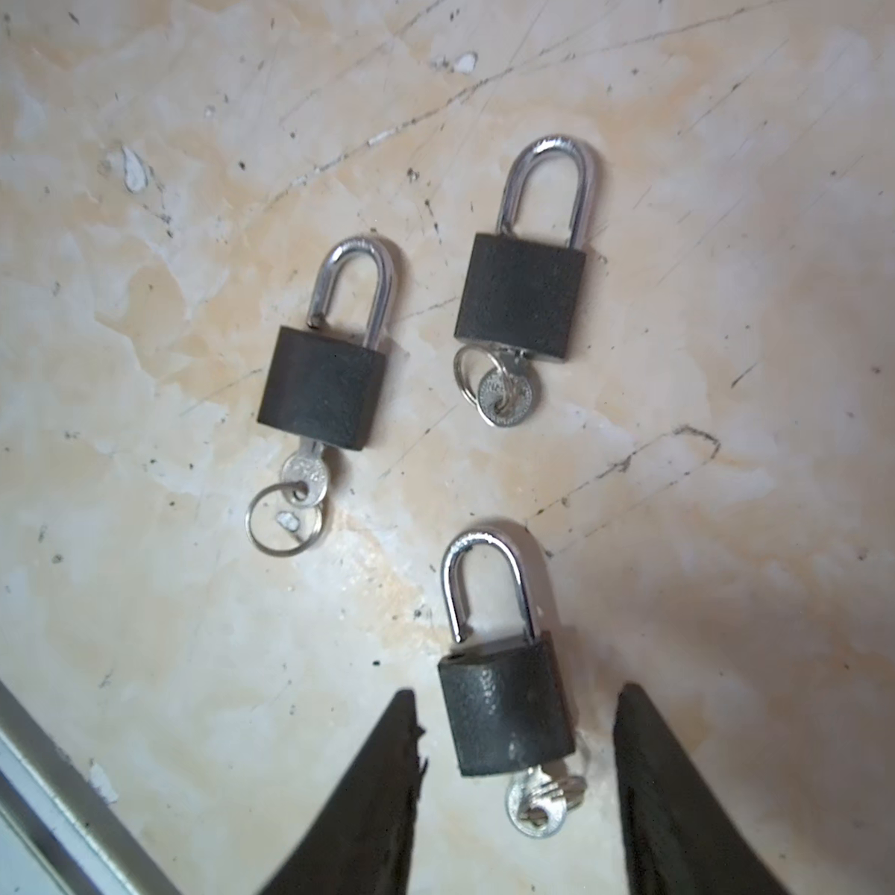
fingertip plane to the dark padlock at [525, 277]: 7.6 cm
hand lateral shift for the dark padlock at [525, 277]: 0.5 cm right
up/down move to align with the dark padlock at [525, 277] (tool frame): 6.3 cm up
